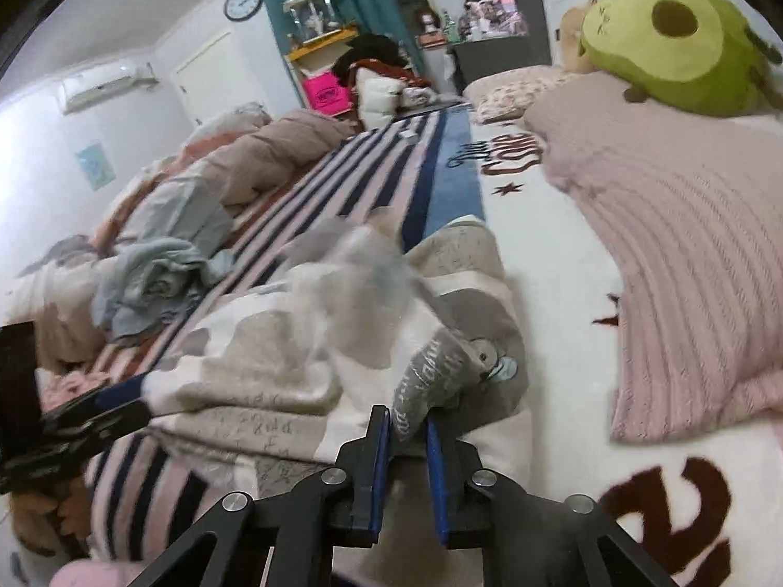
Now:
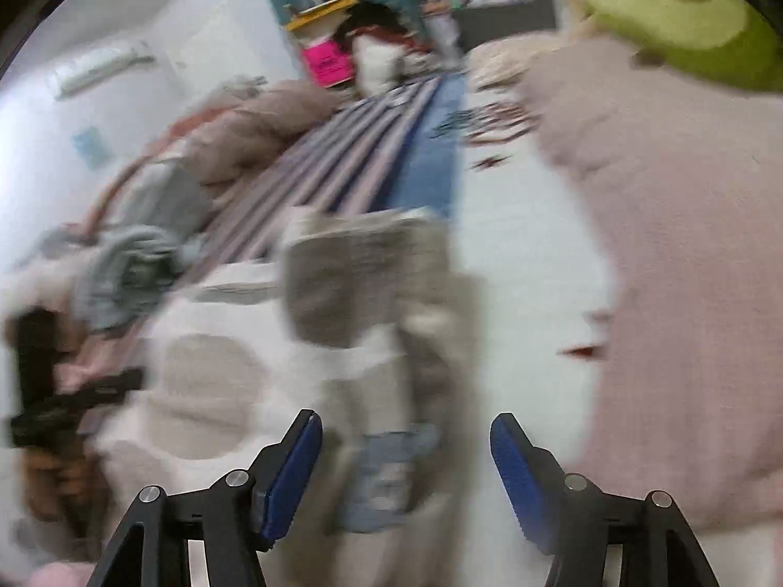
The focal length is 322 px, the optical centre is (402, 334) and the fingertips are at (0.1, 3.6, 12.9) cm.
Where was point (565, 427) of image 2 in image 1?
[604, 372]
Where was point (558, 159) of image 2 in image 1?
[567, 185]
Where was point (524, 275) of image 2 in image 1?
[553, 273]
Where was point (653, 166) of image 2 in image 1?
[647, 187]
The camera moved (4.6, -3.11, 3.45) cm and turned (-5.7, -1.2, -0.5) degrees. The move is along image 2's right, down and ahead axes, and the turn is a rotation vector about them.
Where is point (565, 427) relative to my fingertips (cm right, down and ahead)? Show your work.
Same point in image 1: (604, 372)
Lens distortion: significant, but it mostly cancels in the depth
Without the rotation = (604, 372) rotated by (5.7, 1.2, 0.5) degrees = (612, 342)
Parallax in y = 342 - 427 = -85 px
Pixels from centre = 342 - 334 = 8 px
Depth = (focal length * move down - pixels from centre * move ahead) / parallax = (322 * (-3.11) - 8 * 3.45) / (-85) = (-1001.42 - 27.6) / (-85) = -1029.02 / (-85) = 12.1 cm
Right of the camera ≈ 7.0 cm
Down from the camera ≈ 4.0 cm
Offset = (right, down, depth) - fingertips = (7.0, 4.0, 12.1) - (0.1, 3.6, 12.9) = (6.9, 0.4, -0.8) cm
If I closed now, would that point be between the fingertips? no
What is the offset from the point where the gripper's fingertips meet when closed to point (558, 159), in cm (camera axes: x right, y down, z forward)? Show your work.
Same point in image 1: (567, 185)
Lens distortion: too large to triangulate
Estimated depth ≈ 23.2 cm
Right of the camera ≈ 14.0 cm
Down from the camera ≈ -15.6 cm
Offset = (right, down, depth) - fingertips = (14.0, -15.6, 23.2) - (0.1, 3.6, 12.9) = (13.9, -19.2, 10.3) cm
If I closed now, would that point be between the fingertips? no
